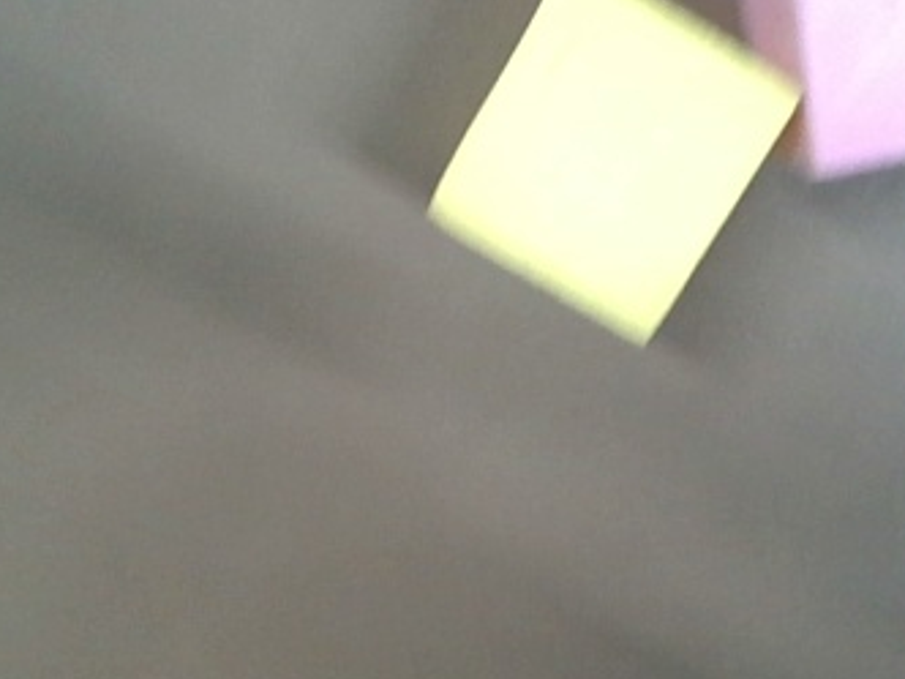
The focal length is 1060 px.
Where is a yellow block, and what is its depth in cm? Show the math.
Pixel: (611, 145)
Opposite edges: (528, 278), (693, 15)
Span in pixels = √((693 - 528)² + (278 - 15)²) = 310 px
True span ≈ 6.6 cm
Distance from the camera = focal length × true span / span in pixels = 1060 × 6.6 / 310 = 22.6 cm
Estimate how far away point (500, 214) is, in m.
0.231
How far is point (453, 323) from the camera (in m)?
0.300
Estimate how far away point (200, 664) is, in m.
0.331
